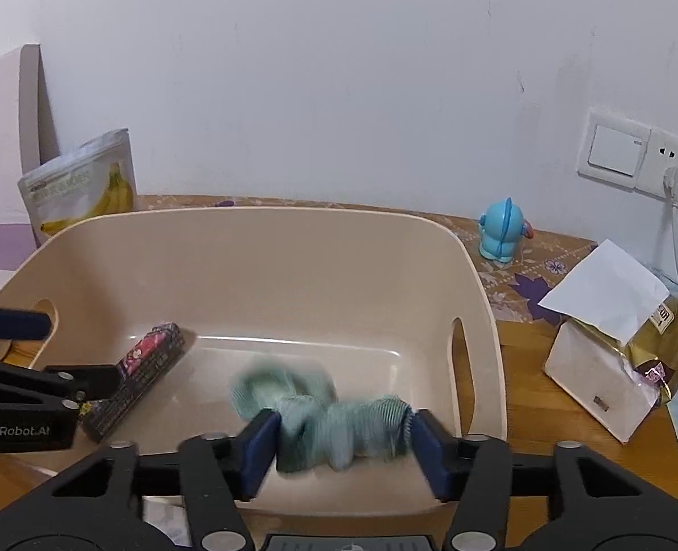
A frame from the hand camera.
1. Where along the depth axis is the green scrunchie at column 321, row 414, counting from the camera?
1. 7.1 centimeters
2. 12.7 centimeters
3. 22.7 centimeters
2
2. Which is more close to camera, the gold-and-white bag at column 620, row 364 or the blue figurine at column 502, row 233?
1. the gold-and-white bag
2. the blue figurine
1
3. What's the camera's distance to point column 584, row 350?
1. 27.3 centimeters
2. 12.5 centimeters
1
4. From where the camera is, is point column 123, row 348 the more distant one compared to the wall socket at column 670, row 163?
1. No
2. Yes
1
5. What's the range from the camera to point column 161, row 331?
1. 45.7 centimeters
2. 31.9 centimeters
2
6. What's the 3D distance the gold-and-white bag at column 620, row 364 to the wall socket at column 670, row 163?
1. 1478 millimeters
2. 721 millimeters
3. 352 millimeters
3
